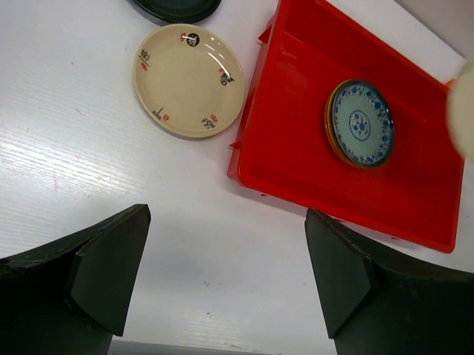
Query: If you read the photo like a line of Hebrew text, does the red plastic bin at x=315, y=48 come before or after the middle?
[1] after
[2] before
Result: 2
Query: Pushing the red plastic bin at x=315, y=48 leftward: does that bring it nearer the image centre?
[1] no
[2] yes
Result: 2
